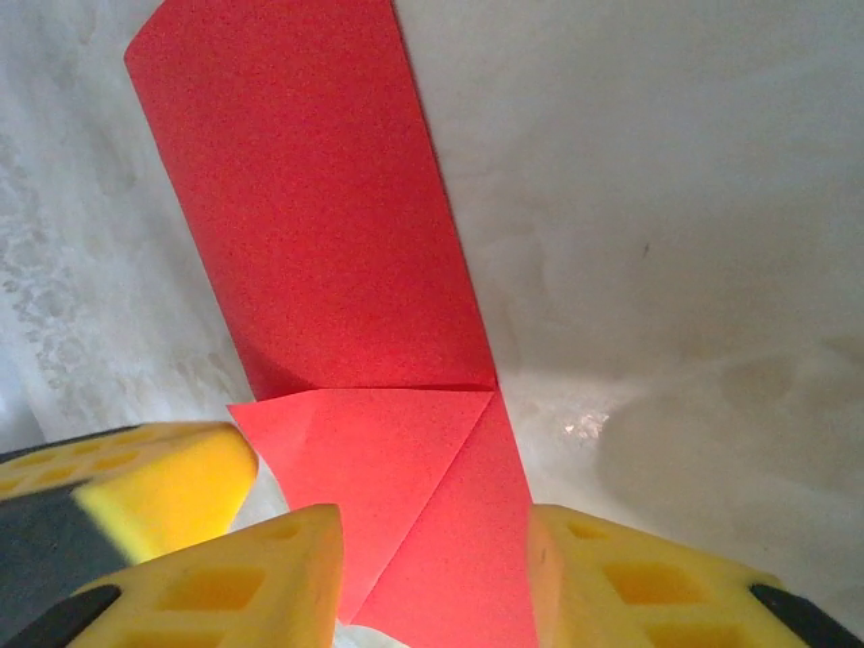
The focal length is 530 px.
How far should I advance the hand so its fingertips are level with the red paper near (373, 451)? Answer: 4.5 cm
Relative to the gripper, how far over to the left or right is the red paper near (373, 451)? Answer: 1.6 cm to the left
